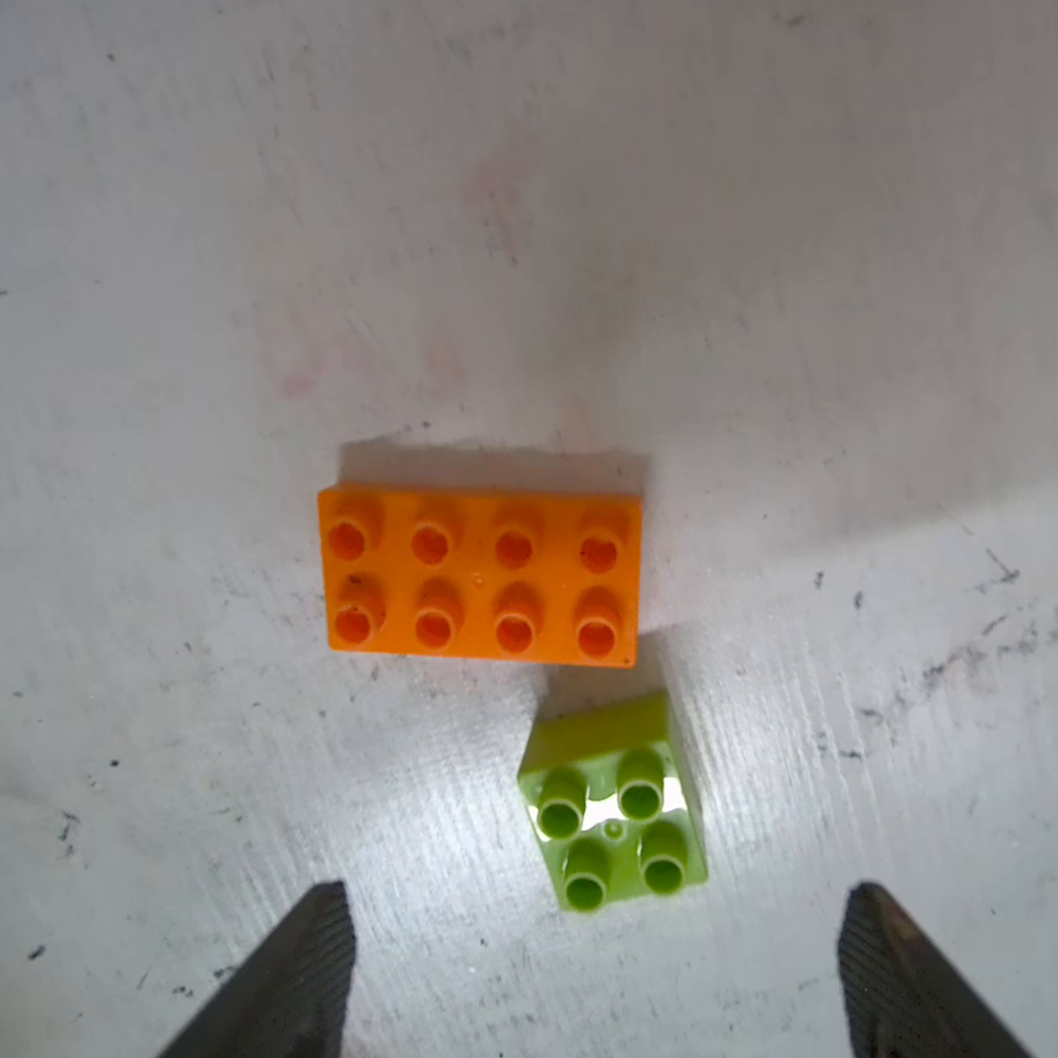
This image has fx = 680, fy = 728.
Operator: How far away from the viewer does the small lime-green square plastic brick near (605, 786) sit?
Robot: Approx. 13.6 cm.
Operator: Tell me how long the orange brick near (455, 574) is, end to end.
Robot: Approx. 6.2 cm.
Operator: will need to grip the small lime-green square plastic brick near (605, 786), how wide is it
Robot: Approx. 3.2 cm.
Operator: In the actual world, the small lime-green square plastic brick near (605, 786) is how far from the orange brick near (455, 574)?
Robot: Approx. 4.9 cm.
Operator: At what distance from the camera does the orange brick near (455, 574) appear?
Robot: Approx. 13.3 cm.
